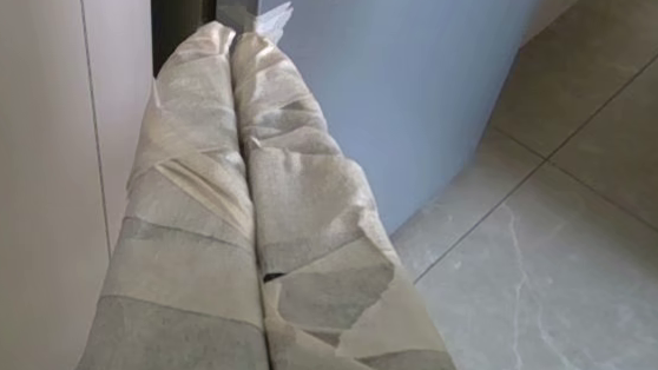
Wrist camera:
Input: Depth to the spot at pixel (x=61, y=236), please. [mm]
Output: About 715 mm.
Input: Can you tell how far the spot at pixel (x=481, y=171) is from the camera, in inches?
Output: That's 56.4 in.
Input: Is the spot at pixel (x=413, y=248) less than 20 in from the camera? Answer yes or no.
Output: no
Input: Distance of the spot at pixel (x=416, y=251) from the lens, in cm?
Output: Somewhere near 130.7 cm.
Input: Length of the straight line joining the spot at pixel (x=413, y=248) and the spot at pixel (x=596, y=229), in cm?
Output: Just about 31.0 cm.
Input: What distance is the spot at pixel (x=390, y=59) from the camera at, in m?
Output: Approximately 0.838 m.
